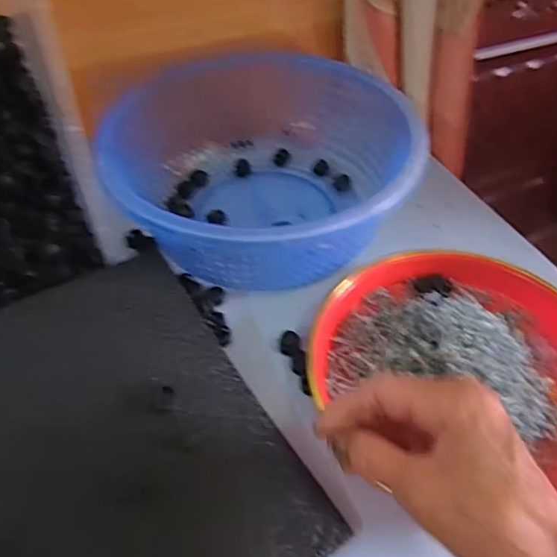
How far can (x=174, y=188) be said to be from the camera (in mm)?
552

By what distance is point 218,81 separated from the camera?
57.4 centimetres

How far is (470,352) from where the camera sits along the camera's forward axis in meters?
0.38

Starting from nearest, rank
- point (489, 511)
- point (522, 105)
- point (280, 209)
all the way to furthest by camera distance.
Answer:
point (489, 511) < point (280, 209) < point (522, 105)

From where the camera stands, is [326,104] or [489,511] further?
[326,104]

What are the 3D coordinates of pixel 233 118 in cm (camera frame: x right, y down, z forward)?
(-5.1, -17.9, 59.5)

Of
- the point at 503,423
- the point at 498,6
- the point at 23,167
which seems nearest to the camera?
the point at 503,423

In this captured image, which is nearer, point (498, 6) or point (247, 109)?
point (247, 109)

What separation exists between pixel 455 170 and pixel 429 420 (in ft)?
1.49

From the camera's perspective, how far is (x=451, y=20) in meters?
0.53

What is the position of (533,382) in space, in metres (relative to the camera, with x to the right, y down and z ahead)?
(0.180, 0.073, 0.380)

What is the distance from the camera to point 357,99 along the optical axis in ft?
1.80

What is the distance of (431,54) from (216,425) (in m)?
0.44

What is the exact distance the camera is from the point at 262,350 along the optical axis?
1.412 ft

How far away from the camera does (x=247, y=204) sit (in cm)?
54.6

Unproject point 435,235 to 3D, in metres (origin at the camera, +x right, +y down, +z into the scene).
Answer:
(0.153, -0.042, 0.520)

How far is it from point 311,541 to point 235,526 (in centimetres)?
4.6

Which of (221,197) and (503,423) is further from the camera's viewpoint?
(221,197)

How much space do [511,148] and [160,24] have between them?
0.88 meters

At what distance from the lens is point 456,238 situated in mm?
512

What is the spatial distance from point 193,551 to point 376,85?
1.392ft

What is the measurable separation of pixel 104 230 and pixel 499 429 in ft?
1.00

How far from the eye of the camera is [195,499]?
0.33 meters
